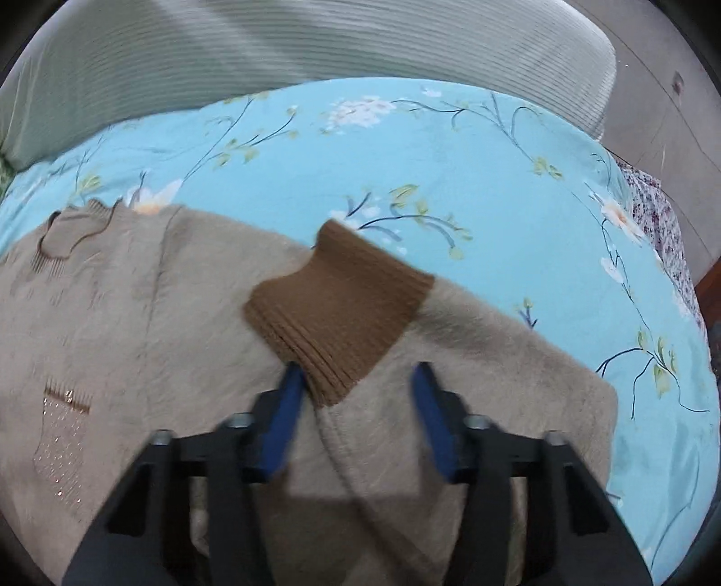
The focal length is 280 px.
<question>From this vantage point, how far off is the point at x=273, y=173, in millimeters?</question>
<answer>Approx. 199 millimeters.</answer>
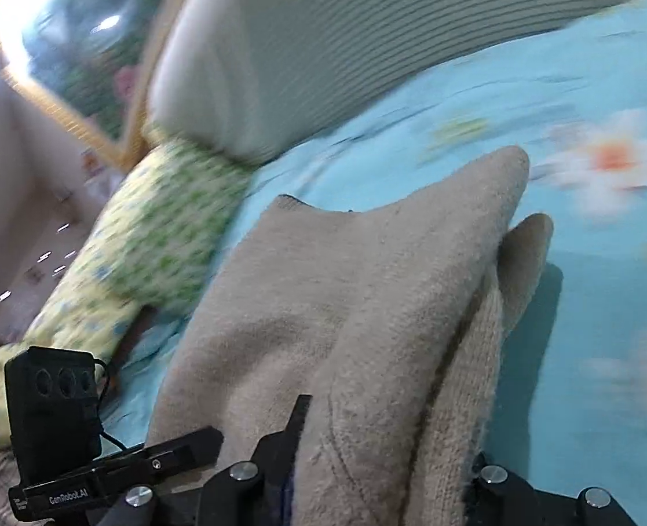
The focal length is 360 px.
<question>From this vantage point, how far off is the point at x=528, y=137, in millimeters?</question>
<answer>Approx. 234 millimeters.</answer>
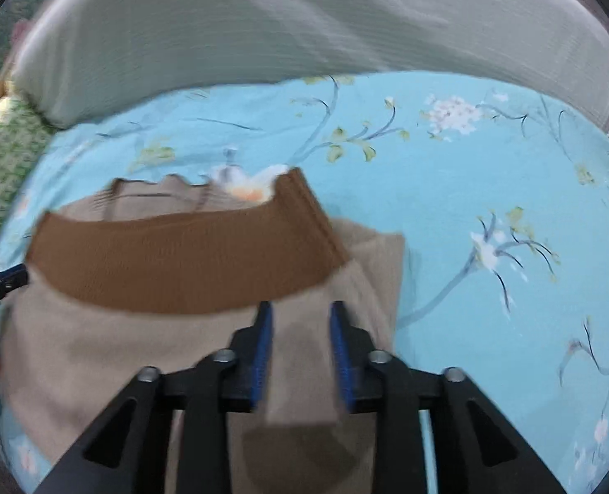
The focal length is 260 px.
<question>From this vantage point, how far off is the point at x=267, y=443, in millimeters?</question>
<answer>Approx. 101 millimeters.</answer>
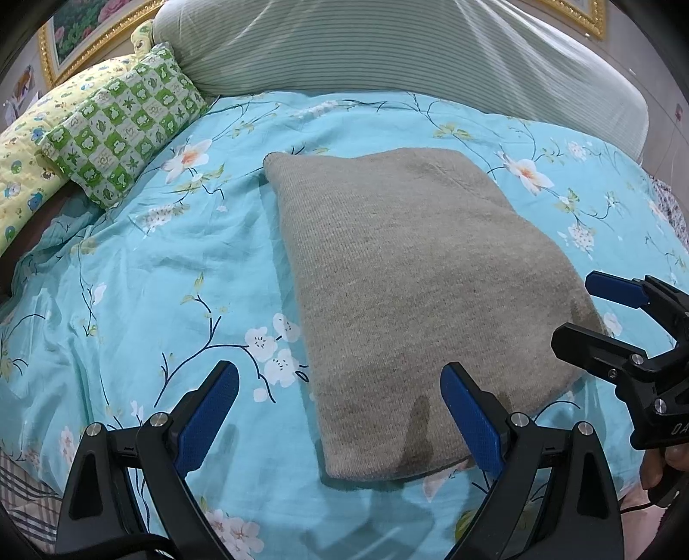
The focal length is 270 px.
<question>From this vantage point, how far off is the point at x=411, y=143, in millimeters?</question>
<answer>Approx. 340 millimeters.</answer>
